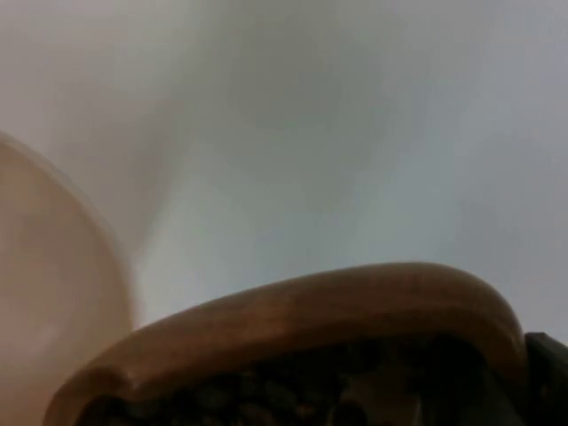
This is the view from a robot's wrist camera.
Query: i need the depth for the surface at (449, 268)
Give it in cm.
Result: 32.5 centimeters
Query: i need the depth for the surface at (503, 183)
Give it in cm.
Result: 33.8 centimeters
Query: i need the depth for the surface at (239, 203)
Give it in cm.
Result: 32.0 centimeters
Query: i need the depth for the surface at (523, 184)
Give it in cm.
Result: 34.0 centimeters
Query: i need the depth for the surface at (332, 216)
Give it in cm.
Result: 32.7 centimeters
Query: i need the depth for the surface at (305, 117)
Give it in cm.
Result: 32.2 centimeters
